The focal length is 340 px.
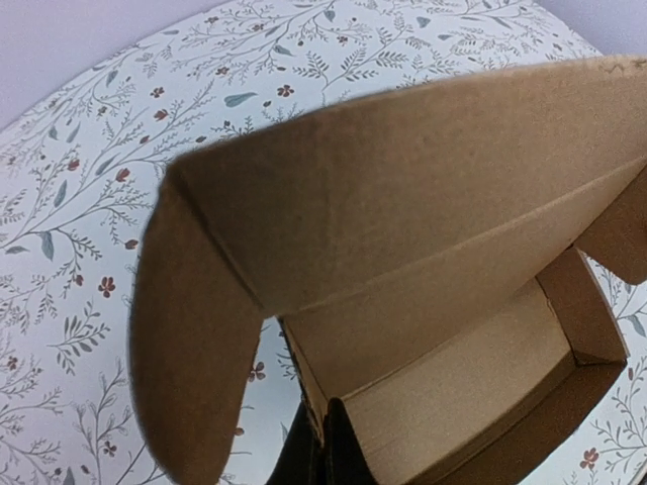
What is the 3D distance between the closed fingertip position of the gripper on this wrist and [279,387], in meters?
0.123

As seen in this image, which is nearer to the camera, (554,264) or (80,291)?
(554,264)

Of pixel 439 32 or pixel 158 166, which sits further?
pixel 439 32

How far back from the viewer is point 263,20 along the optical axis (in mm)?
370

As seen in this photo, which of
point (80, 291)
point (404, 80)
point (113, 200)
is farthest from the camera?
point (404, 80)

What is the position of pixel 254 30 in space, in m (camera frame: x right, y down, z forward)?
(-0.080, -0.249, 0.360)

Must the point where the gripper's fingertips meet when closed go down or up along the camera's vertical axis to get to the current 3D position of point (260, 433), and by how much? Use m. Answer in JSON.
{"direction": "down", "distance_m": 0.072}

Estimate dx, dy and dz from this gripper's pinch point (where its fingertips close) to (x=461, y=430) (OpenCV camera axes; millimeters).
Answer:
(90, 71, 91)

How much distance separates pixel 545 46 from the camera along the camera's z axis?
0.357 meters

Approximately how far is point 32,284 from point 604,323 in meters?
0.447

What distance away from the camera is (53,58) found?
31.2cm

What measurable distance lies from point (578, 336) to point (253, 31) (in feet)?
1.463

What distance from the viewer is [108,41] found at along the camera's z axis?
0.350 meters

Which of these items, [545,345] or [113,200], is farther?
[113,200]

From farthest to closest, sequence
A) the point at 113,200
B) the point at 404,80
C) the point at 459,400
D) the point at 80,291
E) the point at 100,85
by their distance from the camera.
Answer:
1. the point at 100,85
2. the point at 404,80
3. the point at 113,200
4. the point at 80,291
5. the point at 459,400

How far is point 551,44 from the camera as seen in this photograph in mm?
361

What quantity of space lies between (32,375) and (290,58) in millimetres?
392

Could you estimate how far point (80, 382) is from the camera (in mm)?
203

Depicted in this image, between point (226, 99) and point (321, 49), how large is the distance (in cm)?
12.1

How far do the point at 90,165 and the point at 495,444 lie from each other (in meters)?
0.413

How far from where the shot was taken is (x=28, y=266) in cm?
24.2

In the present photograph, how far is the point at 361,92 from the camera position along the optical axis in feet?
1.010

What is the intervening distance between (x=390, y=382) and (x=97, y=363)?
0.689ft

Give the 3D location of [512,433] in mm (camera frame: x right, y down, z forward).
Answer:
(125, 128, 176)

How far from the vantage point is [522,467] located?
0.144m

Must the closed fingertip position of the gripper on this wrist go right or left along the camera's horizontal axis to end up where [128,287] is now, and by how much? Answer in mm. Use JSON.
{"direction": "left", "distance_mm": 146}

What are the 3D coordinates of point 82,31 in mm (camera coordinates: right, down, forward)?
(-305, -263, 314)
